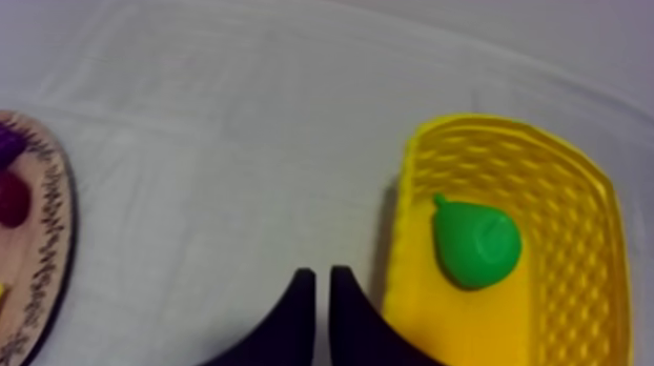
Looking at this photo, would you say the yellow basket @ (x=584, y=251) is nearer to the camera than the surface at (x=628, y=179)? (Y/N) Y
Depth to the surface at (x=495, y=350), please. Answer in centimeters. The camera is 28.7cm from the surface at (x=495, y=350).
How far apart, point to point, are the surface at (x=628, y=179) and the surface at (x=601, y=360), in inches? roughly 10.7in
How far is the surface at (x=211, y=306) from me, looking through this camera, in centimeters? That's 28.5cm.
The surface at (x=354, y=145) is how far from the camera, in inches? The surface at (x=354, y=145) sits about 14.4in away.
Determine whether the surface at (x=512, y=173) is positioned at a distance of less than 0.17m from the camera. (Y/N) N
